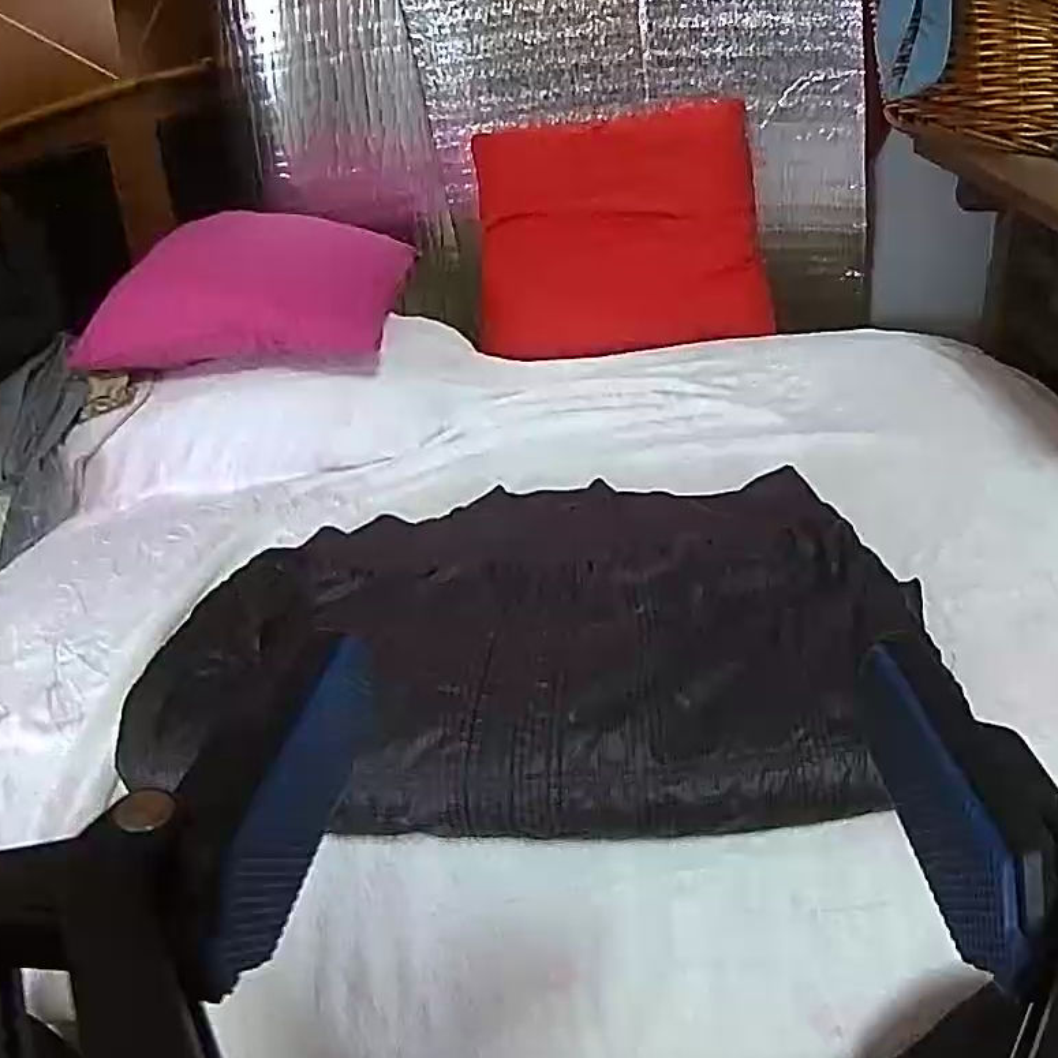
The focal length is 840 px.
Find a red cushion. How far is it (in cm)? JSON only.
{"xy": [617, 225], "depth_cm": 117.6}
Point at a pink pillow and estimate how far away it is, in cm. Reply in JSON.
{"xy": [246, 287], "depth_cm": 92.5}
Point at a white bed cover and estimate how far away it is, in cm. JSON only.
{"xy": [746, 971], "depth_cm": 36.6}
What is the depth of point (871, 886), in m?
0.393
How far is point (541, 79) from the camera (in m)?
1.230
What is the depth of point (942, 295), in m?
1.370
